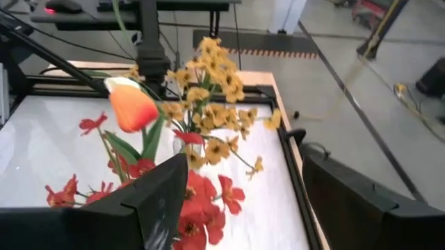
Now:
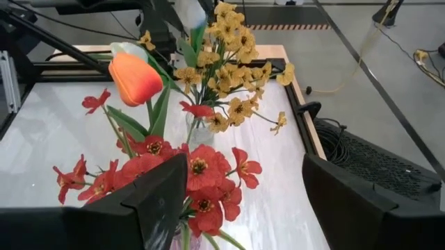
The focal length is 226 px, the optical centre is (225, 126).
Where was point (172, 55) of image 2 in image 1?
[166, 77]
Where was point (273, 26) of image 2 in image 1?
[264, 52]
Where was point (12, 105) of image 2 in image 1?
[0, 117]
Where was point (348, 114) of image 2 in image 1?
[333, 140]
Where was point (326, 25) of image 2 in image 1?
[314, 54]
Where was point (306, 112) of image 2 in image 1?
[292, 138]
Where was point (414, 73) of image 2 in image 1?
[394, 105]
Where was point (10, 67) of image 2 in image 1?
[3, 79]
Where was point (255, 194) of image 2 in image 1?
[238, 220]
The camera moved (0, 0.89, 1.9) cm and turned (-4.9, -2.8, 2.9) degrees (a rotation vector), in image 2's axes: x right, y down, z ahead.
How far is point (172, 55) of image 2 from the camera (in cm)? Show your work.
Match in image 1: (166, 77)
Lens distortion: small
With the camera's turn undone = (166, 77) rotated by (4.9, 2.8, -2.9) degrees = (174, 60)
Parallax in y = 60 - 55 = 5 px, too small to triangulate
Depth ≈ 65.0 cm
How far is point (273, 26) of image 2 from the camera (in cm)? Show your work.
Match in image 1: (264, 52)
Lens distortion: small
With the camera's turn undone = (264, 52) rotated by (4.9, 2.8, -2.9) degrees = (273, 27)
Parallax in y = 27 - 26 = 1 px, too small to triangulate
Depth ≈ 252.7 cm
